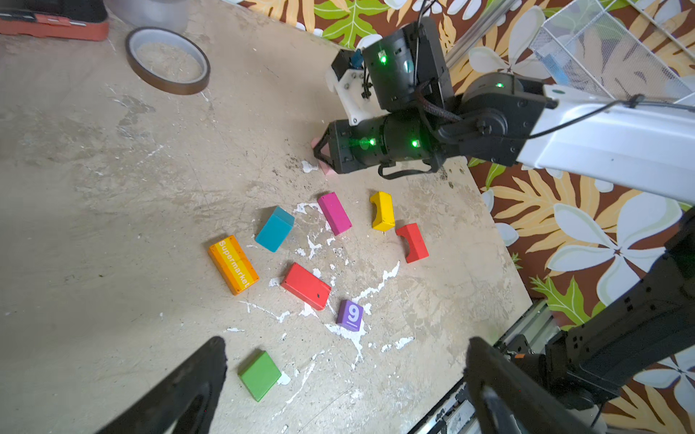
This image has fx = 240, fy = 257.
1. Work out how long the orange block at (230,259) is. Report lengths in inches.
2.2
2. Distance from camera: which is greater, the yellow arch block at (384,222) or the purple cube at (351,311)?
yellow arch block
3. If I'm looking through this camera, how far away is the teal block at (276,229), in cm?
30.7
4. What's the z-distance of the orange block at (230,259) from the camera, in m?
0.269
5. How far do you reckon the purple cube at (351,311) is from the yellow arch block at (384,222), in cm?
14.6
